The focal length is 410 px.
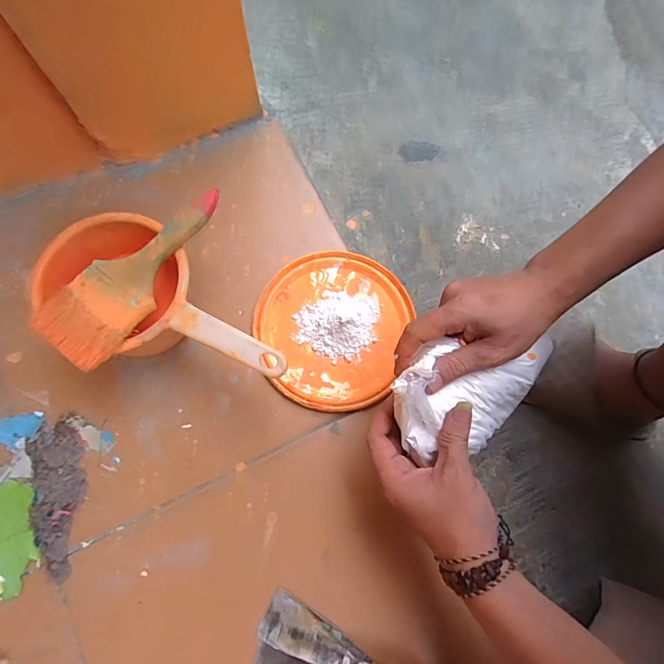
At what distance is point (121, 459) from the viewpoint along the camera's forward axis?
41.3 centimetres

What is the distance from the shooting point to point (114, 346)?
1.111 feet

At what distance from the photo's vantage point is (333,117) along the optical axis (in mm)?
550

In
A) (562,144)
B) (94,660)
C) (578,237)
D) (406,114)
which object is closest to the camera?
(578,237)

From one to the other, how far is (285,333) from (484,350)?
8.54 inches

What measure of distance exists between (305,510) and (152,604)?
163 millimetres

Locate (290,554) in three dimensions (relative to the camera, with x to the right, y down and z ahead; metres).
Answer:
(-0.040, 0.214, 0.392)

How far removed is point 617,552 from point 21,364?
2.168 feet

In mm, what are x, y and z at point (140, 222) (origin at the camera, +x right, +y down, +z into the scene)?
(-179, -103, 382)

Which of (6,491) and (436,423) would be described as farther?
(6,491)

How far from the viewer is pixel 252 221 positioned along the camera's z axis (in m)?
0.48

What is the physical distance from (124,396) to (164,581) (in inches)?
7.22

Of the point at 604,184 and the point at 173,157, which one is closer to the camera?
the point at 173,157

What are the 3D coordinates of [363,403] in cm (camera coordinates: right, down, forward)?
(3.2, 7.4, 42.5)

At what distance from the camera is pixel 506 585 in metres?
0.26

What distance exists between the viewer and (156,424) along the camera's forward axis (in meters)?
0.42

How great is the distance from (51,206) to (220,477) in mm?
364

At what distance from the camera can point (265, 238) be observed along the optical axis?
1.576 feet

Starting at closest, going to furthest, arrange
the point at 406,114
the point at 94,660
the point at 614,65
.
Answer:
the point at 94,660, the point at 406,114, the point at 614,65

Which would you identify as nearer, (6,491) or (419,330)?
(419,330)

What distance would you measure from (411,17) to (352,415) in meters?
0.66

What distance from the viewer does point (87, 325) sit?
337 mm

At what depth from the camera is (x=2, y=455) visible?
1.345 ft
